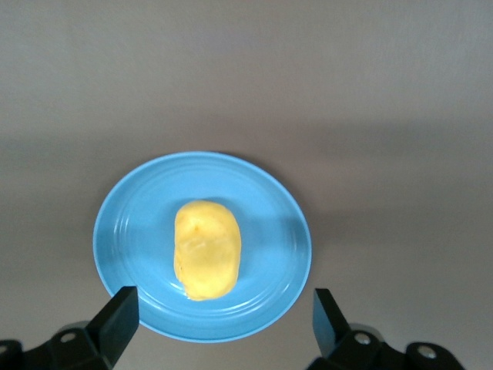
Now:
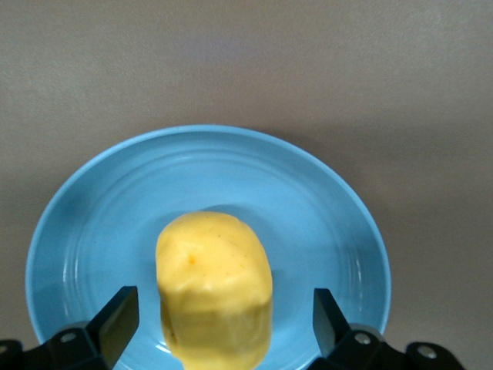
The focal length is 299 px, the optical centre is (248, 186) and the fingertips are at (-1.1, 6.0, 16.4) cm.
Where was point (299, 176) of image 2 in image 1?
[263, 184]
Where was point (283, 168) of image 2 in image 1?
[254, 179]
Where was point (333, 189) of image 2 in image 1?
[282, 194]
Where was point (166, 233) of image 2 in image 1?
[183, 211]
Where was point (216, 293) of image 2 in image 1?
[208, 247]
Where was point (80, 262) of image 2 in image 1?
[125, 222]
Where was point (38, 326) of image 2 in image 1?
[98, 255]
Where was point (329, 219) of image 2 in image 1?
[278, 208]
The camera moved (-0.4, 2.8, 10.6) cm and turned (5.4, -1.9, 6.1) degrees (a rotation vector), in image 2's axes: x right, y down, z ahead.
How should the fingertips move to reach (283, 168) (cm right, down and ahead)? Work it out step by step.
Same point in image 1: (254, 179)
Lens distortion: small
Without the rotation = (254, 179) rotated by (-5.4, 1.9, -6.1) degrees = (265, 206)
Parallax in y = 206 - 168 = 38 px
Pixels from centre = 206 - 186 = 20 px
Depth = (focal length * move down - pixels from centre * move ahead) / parallax = (299 * 2.8 - 20 * 10.6) / 38 = (837.2 - 212) / 38 = 625.2 / 38 = 16.5 cm
Right of the camera = (x - centre x) * depth / focal length = (283 - 248) * 16.5 / 299 = 1.9 cm
Down from the camera = (y - centre y) * depth / focal length = (168 - 186) * 16.5 / 299 = -1.0 cm
From the fingertips = (right, down, depth) - fingertips = (1.9, -1.0, 16.5) - (-1.1, 6.0, 16.4) = (3.0, -7.0, 0.1) cm
Is that point where the fingertips would close? no
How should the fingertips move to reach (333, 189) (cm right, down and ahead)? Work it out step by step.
Same point in image 1: (282, 194)
Lens distortion: small
Without the rotation = (282, 194) rotated by (-5.4, 1.9, -6.1) degrees = (295, 218)
Parallax in x = 295 - 333 = -38 px
Pixels from centre = 295 - 248 = 47 px
Depth = (focal length * move right - pixels from centre * move ahead) / parallax = (299 * (-0.4) - 47 * 10.6) / (-38) = (-119.6 - 498.2) / (-38) = -617.8 / (-38) = 16.3 cm
Right of the camera = (x - centre x) * depth / focal length = (333 - 248) * 16.3 / 299 = 4.6 cm
Down from the camera = (y - centre y) * depth / focal length = (189 - 186) * 16.3 / 299 = 0.2 cm
From the fingertips = (right, down, depth) - fingertips = (4.6, 0.2, 16.3) - (-1.1, 6.0, 16.4) = (5.7, -5.8, -0.1) cm
Is that point where the fingertips would close? no
